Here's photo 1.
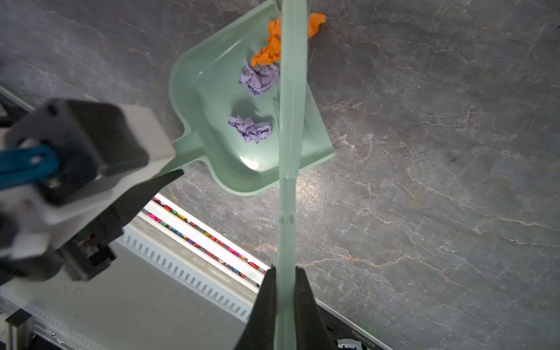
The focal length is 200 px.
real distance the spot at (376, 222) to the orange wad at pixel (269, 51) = 21.1 cm
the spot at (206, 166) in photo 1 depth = 24.9 cm
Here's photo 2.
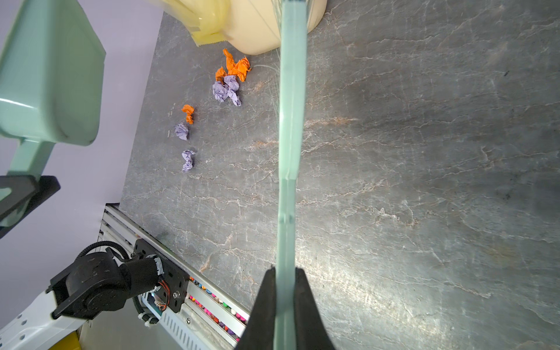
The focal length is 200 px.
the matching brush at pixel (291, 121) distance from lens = 7.8 cm
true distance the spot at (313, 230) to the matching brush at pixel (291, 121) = 22.3 cm
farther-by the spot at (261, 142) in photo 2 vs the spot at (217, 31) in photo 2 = 6.9 cm
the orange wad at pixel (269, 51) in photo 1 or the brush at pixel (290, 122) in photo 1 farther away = The orange wad
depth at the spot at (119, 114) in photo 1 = 9.0 cm
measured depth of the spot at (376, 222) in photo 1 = 23.4 cm
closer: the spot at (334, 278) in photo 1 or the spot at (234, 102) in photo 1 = The spot at (234, 102) in photo 1
